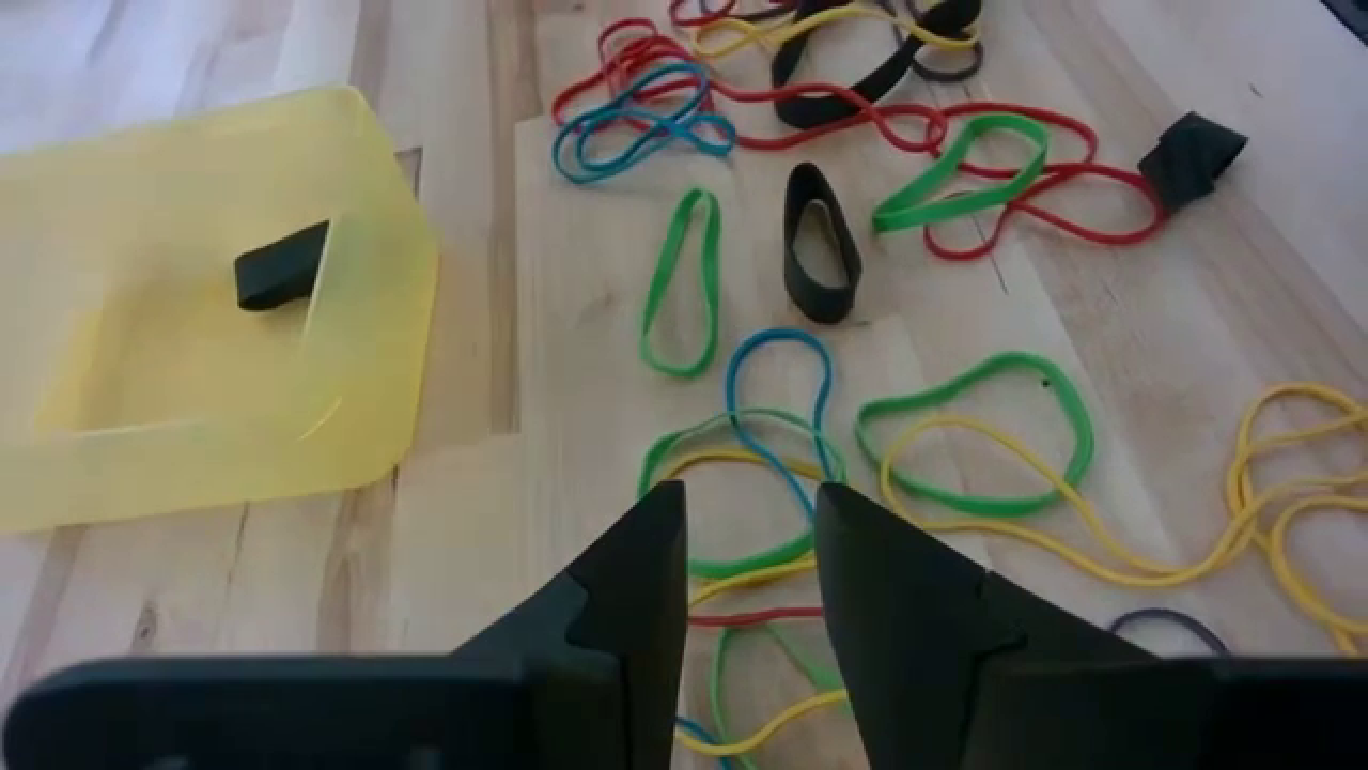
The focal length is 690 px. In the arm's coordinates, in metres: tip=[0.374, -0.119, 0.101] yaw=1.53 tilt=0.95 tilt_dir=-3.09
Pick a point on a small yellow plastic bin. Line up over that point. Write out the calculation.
Small yellow plastic bin: pixel (187, 398)
Going straight down, the gripper lands at: (774, 650)
Error right in the image ≈ -0.216 m
Error up in the image ≈ 0.098 m
Image right, in the arm's axes = (cos(yaw), sin(yaw)) = (cos(1.53), sin(1.53)) = (0.041, 0.999)
Image up, in the arm's axes = (-sin(yaw), cos(yaw)) = (-0.999, 0.041)
Move = error right × image right + error up × image up = -0.216 × (0.041, 0.999) + 0.098 × (-0.999, 0.041) = (-0.107, -0.212) m
Goal = tip + move = (0.374, -0.119) + (-0.107, -0.212) = (0.267, -0.331) m
Distance to move = √((-0.107)² + (-0.212)²) = 0.237 m
Lined up already (within 0.02 m)? 0.237 ≥ 0.02, so no
